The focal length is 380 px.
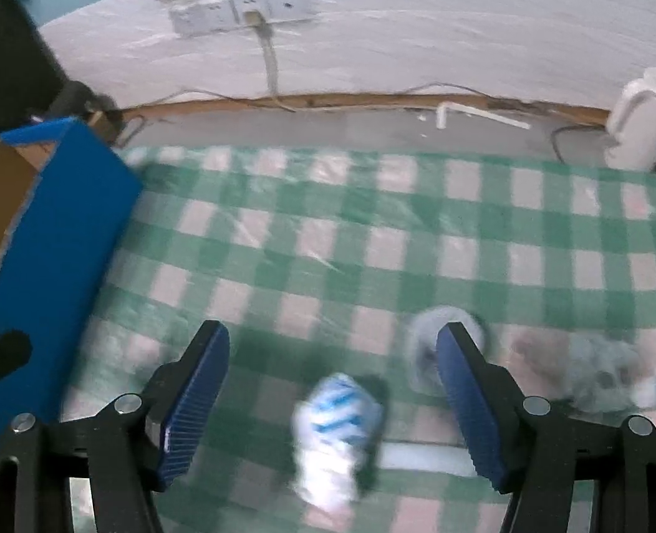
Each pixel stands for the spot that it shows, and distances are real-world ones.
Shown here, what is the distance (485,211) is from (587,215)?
100mm

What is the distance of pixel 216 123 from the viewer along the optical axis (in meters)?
0.973

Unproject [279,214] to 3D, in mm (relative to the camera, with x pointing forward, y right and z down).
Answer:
(341, -43, -47)

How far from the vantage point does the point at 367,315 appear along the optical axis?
11.79 inches

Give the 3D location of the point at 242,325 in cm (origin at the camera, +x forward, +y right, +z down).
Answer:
(30.7, -6.9, 4.9)

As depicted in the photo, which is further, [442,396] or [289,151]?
[289,151]

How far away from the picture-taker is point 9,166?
1.191 ft

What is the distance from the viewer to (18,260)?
9.06 inches

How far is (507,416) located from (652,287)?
29.5 cm

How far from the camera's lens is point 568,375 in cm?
21.8

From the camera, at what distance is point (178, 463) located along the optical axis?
74mm

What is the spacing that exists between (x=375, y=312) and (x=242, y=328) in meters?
0.107

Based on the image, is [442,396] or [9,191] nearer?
[442,396]

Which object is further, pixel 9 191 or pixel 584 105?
pixel 584 105

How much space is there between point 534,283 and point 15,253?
414 mm

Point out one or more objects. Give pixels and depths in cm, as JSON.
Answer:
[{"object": "blue-striped sock", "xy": [336, 429], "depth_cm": 22.3}, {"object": "desk", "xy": [348, 239], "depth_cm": 32.4}]

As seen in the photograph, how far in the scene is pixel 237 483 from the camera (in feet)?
0.816

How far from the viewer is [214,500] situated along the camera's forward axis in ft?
0.791
